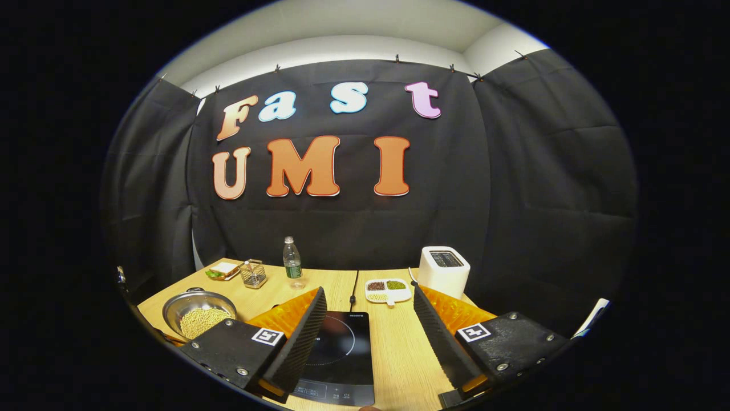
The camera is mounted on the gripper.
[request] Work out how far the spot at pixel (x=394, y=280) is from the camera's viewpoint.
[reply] around 693 mm
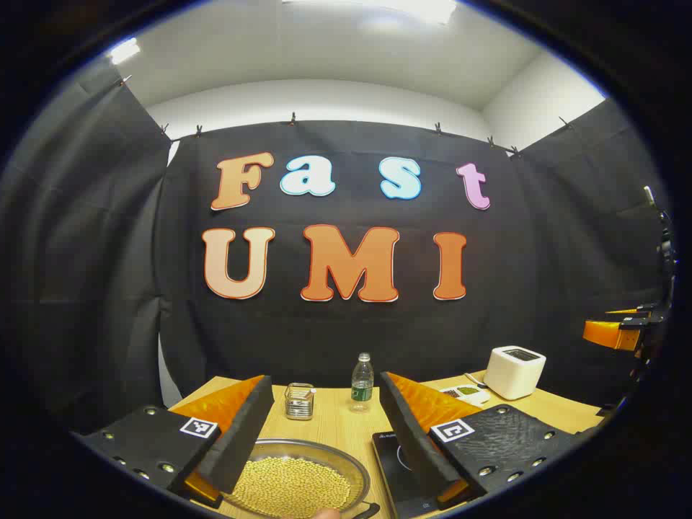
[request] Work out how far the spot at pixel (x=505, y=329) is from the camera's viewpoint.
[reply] around 773 mm
